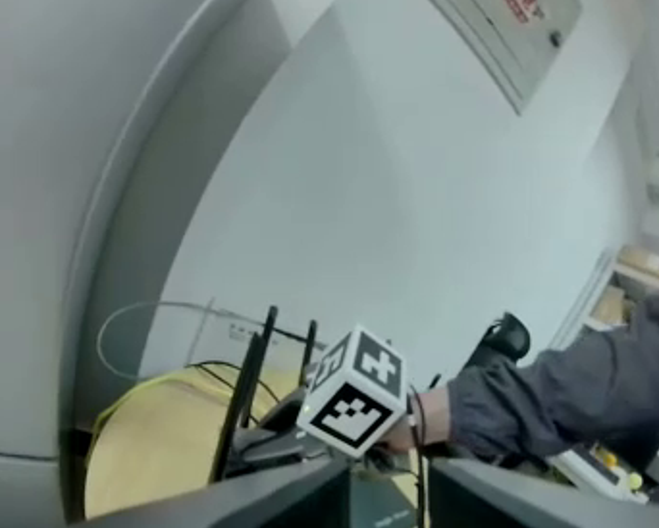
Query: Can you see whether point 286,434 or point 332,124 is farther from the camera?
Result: point 332,124
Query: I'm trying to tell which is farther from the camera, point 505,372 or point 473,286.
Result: point 473,286
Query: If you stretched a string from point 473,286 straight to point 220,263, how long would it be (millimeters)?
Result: 635
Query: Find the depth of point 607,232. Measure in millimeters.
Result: 1261
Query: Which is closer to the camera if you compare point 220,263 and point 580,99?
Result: point 220,263
